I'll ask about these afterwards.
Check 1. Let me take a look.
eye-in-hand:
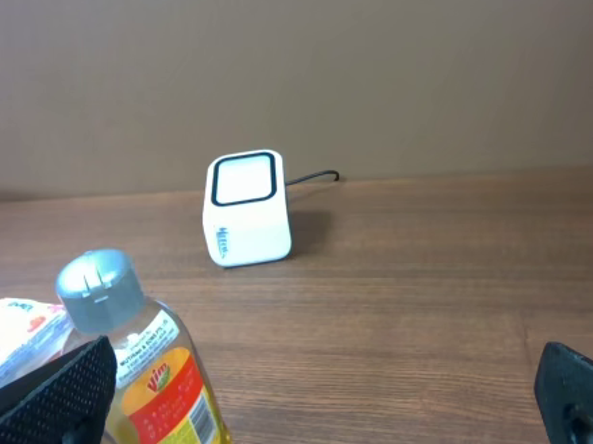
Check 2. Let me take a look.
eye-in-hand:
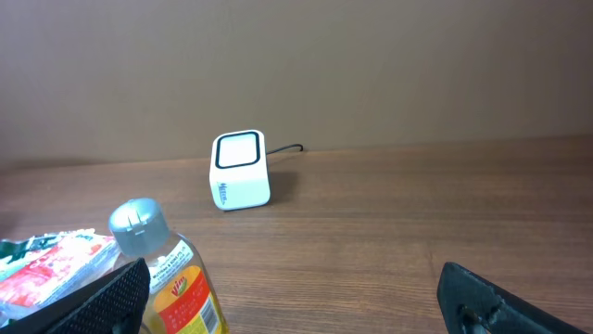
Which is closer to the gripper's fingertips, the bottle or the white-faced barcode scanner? The bottle.
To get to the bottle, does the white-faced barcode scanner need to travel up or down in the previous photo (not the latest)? Down.
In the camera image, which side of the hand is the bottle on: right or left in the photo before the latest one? Left.
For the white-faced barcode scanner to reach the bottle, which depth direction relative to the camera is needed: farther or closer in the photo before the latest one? Closer.
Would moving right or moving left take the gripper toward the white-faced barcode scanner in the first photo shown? Left.
